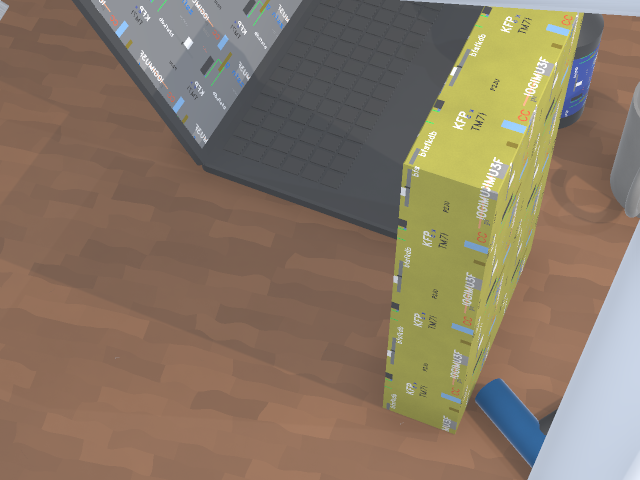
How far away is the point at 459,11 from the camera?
124.5 centimetres

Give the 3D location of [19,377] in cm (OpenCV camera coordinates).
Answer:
(-23.7, 10.8, 100.7)

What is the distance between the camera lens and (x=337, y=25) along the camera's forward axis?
4.040 ft

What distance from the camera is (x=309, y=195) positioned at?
1104 millimetres

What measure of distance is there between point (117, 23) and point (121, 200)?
0.16 meters

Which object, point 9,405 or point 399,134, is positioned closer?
point 9,405

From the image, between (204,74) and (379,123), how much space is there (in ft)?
0.54

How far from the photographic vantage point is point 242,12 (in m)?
1.18

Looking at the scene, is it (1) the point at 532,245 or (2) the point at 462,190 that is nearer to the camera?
(2) the point at 462,190

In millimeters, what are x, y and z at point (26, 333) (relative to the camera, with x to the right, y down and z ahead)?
(-237, 75, 1032)

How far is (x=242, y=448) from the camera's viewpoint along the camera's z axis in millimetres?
969

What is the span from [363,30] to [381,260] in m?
0.27

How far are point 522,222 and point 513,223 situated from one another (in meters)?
0.06

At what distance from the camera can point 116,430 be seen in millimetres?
978

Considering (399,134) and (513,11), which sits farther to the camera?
(399,134)

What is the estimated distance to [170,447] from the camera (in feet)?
3.18

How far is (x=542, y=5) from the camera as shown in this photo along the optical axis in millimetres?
392
